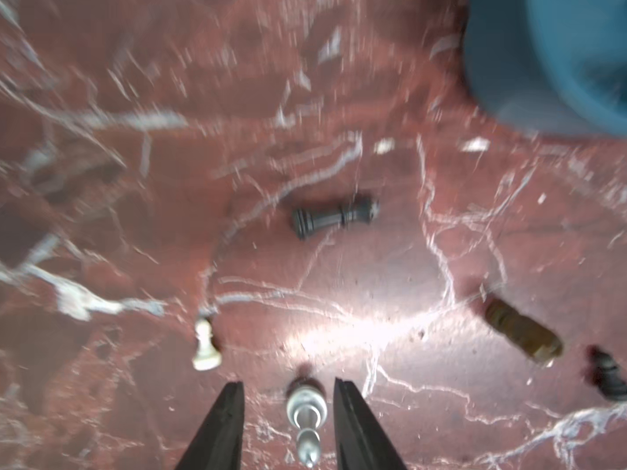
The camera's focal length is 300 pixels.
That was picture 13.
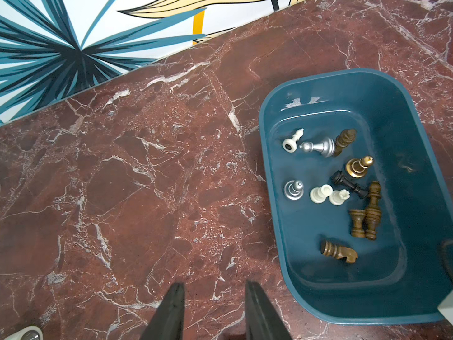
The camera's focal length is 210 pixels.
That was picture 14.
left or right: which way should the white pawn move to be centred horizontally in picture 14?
left
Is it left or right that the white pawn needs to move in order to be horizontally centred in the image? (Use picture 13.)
right
